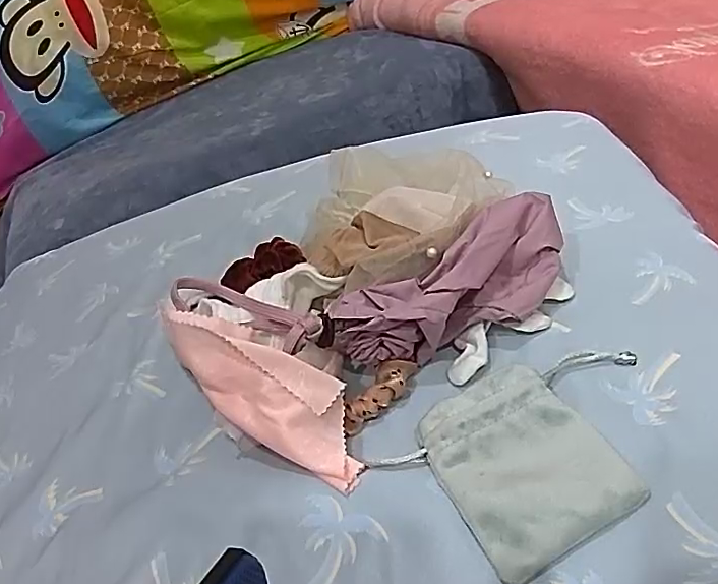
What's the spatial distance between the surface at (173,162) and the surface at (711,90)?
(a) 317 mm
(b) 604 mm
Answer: b
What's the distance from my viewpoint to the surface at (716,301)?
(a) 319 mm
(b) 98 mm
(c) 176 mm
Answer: a
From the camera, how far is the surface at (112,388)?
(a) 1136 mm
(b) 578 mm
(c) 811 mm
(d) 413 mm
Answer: d
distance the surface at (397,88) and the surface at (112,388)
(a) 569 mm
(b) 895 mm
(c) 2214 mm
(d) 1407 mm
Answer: a
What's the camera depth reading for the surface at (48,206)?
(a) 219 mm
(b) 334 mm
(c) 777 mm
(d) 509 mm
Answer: c
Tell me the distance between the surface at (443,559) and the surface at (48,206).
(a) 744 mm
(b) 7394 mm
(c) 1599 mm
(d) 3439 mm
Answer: a
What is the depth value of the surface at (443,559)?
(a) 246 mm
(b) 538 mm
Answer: a
